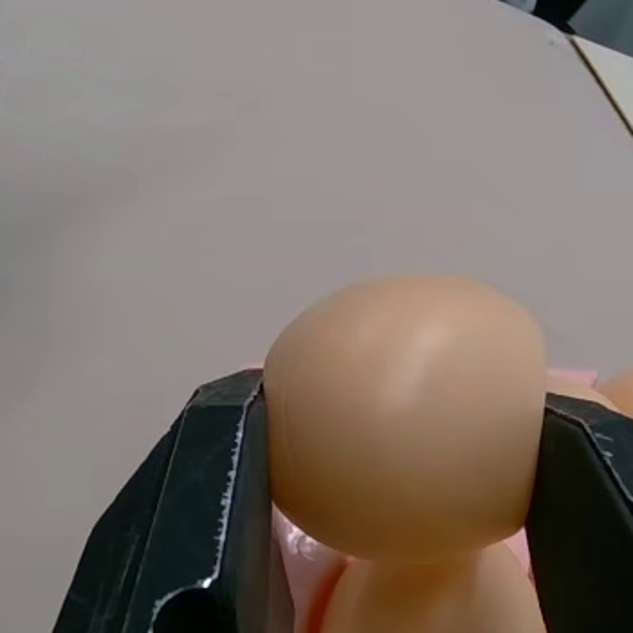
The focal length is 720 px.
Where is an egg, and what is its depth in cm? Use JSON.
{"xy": [406, 385], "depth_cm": 8.1}
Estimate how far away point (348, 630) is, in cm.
10.2
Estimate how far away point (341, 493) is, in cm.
8.2
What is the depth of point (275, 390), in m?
0.088
